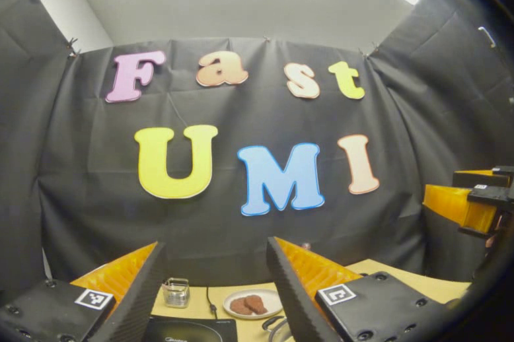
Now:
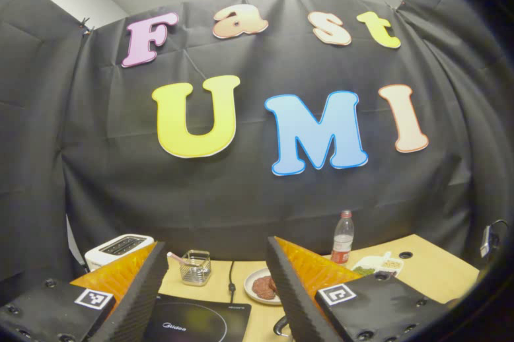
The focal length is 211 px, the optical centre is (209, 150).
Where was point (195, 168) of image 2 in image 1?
[173, 206]
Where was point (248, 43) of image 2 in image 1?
[228, 94]
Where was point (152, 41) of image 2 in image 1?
[138, 79]
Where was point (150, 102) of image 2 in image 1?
[133, 142]
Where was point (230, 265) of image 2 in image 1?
[205, 290]
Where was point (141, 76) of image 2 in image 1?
[124, 113]
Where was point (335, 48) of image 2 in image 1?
[304, 101]
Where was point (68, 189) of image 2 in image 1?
[44, 216]
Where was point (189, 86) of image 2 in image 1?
[170, 132]
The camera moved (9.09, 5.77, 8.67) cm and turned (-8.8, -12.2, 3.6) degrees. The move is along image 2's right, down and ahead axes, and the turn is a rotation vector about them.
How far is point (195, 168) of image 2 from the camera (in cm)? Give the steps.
Same point in image 1: (173, 206)
Lens distortion: too large to triangulate
Estimated depth ≈ 72.5 cm
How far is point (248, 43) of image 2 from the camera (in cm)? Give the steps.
Same point in image 1: (228, 94)
Lens distortion: too large to triangulate
Estimated depth ≈ 76.2 cm
